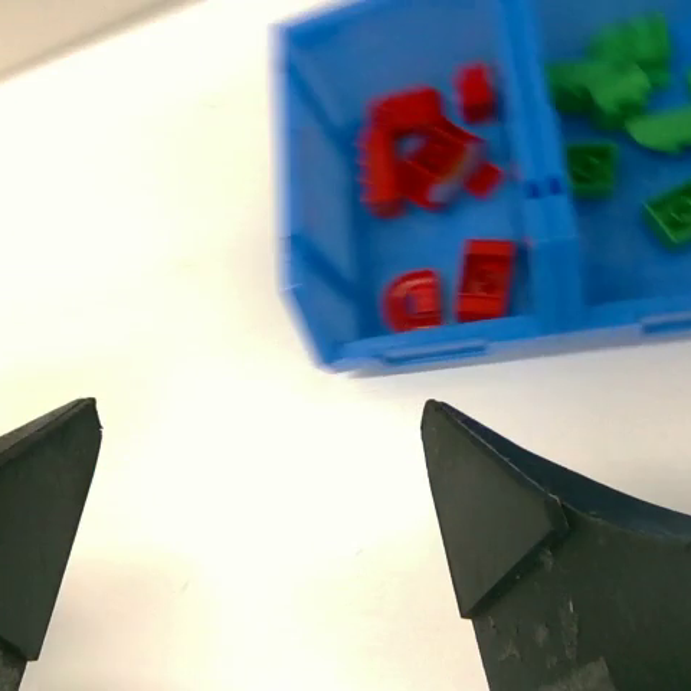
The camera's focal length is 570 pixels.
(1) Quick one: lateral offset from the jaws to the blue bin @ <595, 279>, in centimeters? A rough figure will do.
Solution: It comes to 21 centimeters right.
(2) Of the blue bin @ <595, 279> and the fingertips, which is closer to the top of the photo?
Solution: The blue bin @ <595, 279> is nearer the top of the photo than the fingertips.
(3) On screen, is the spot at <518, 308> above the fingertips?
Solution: Yes.
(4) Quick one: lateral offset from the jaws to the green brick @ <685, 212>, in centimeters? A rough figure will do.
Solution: It comes to 26 centimeters right.
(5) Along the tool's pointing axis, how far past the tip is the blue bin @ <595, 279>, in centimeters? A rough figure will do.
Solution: Looks like 19 centimeters.
